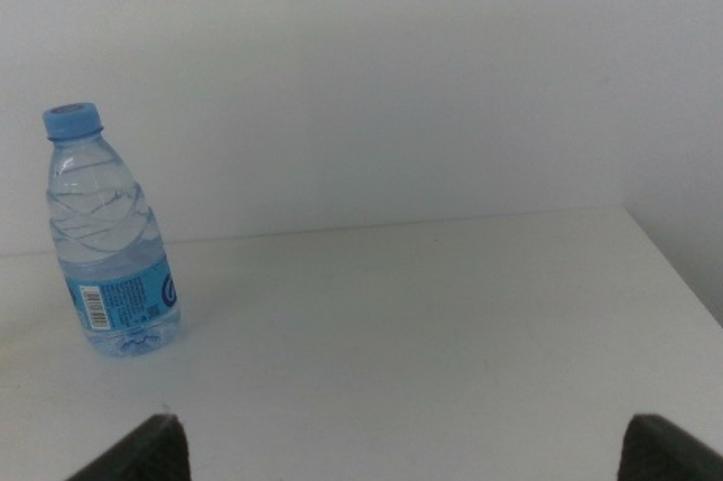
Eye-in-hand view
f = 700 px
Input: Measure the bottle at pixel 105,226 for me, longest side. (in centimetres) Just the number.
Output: 16.5
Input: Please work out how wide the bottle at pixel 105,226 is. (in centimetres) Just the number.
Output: 6.2
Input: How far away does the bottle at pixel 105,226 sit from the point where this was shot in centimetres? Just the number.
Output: 44.2
